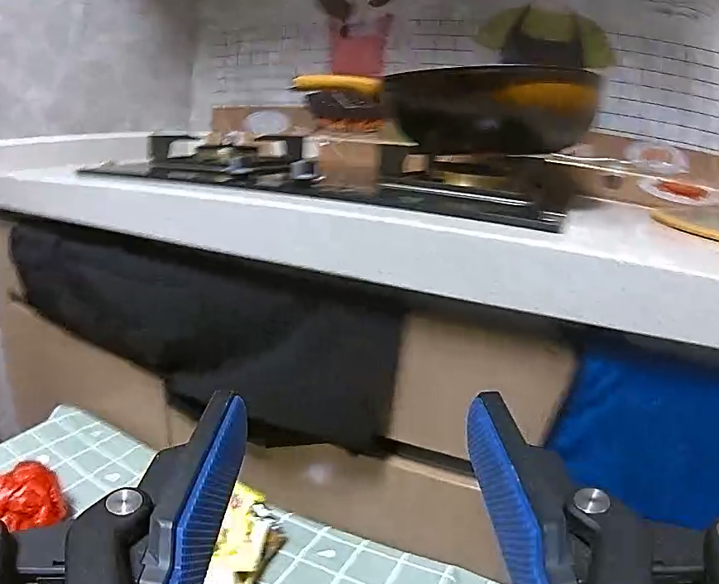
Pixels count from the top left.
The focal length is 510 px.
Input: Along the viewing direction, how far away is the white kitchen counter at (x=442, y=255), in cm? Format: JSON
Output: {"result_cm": 38.6}
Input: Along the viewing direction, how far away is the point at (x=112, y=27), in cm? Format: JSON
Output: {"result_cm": 90.0}
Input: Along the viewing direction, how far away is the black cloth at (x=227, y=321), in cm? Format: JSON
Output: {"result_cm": 50.9}
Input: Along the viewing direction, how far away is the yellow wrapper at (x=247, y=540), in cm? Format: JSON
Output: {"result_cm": 45.1}
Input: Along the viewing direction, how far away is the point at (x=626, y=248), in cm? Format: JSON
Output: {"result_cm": 36.4}
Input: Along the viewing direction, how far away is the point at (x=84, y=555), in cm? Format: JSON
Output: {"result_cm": 6.3}
